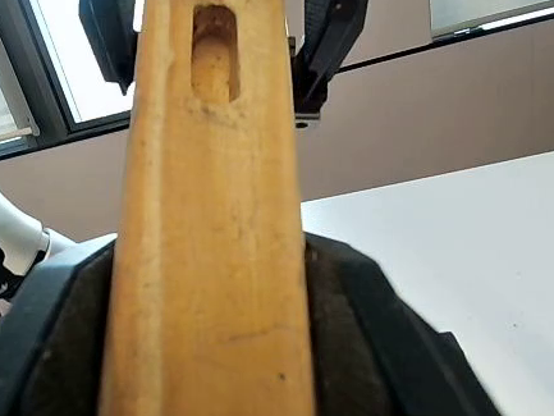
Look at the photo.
I need to know which is nearer the camera, point (314, 86) or point (303, 263). Format: JSON
Answer: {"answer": "point (303, 263)"}
What distance is point (475, 196) from the camera at in metres? Format: JSON
Answer: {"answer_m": 0.749}
Is the gap between the camera and point (215, 159) smaller than 0.05 metres? Format: JSON
Answer: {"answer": false}
Determine whether point (319, 99) is positioned farther from the camera than point (306, 248). Format: JSON
Answer: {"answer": true}
camera to point (111, 298) distance pls
Answer in metres. Format: JSON
Answer: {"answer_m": 0.071}
